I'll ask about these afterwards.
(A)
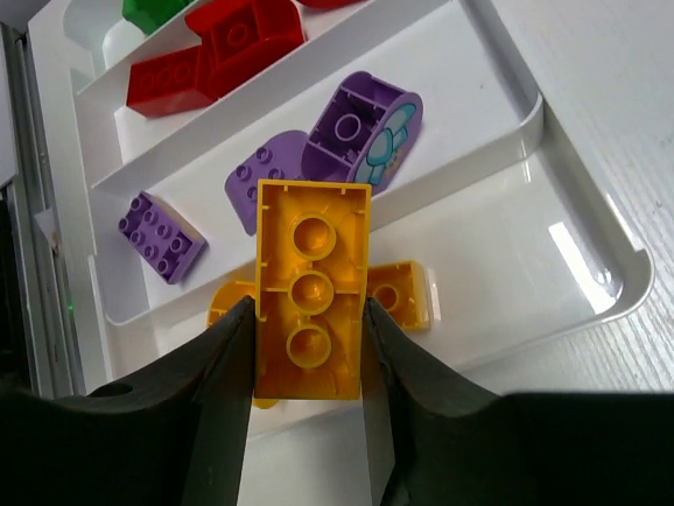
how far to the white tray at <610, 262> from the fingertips 5 inches
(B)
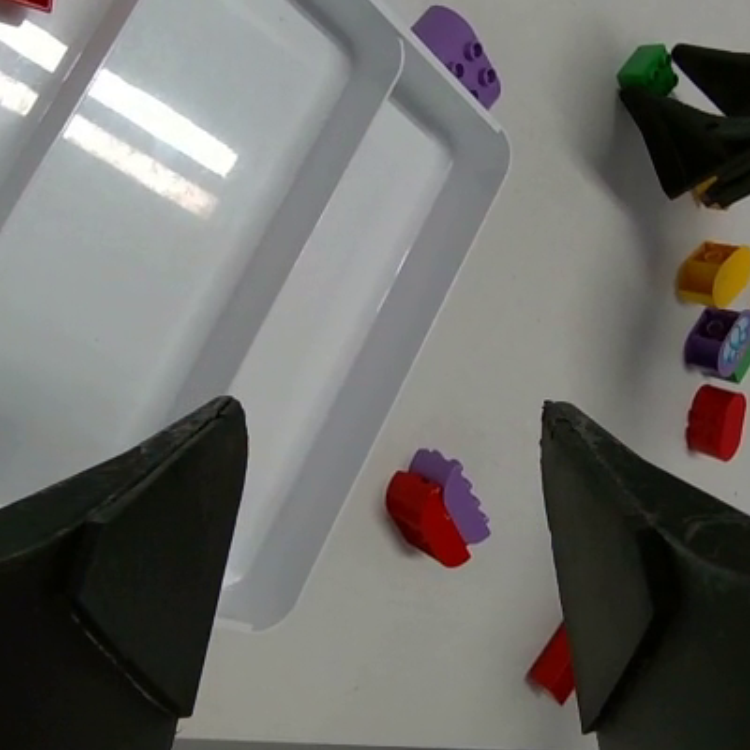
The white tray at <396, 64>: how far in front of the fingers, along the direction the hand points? 9 inches
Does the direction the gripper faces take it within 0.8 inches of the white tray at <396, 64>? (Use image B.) no
